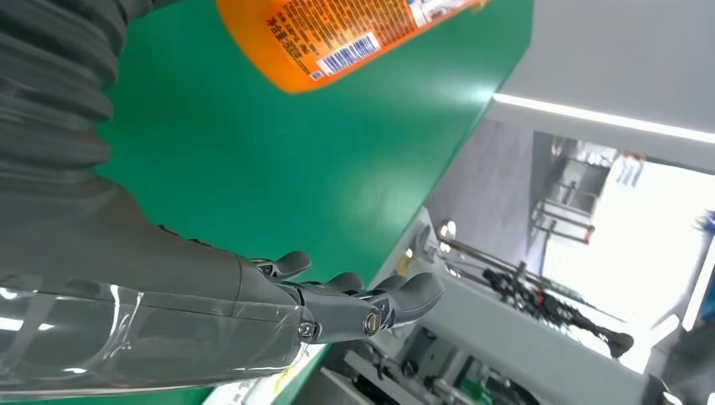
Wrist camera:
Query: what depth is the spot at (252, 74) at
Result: approximately 38.1 cm
